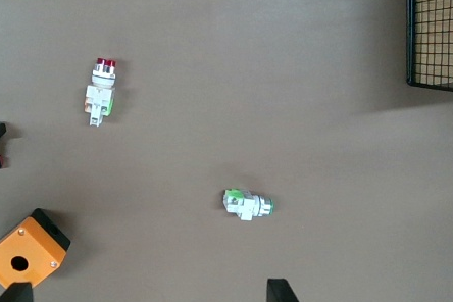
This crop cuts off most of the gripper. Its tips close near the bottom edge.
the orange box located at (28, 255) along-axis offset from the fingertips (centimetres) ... 31.6
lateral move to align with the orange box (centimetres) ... left by 17.6
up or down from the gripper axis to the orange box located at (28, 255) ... down
